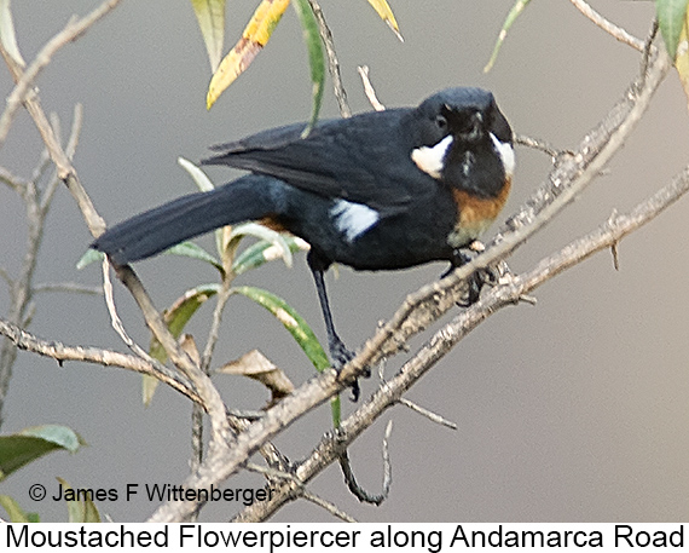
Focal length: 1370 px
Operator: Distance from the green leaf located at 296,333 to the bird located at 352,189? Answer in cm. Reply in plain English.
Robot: The green leaf located at 296,333 lies at a distance from the bird located at 352,189 of about 4.7 cm.
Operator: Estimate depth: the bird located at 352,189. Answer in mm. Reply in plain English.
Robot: Relative to the camera, the bird located at 352,189 sits at a depth of 417 mm.
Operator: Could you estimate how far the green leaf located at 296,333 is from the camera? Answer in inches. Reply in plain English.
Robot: Seen from the camera, the green leaf located at 296,333 lies at a depth of 16.0 in.
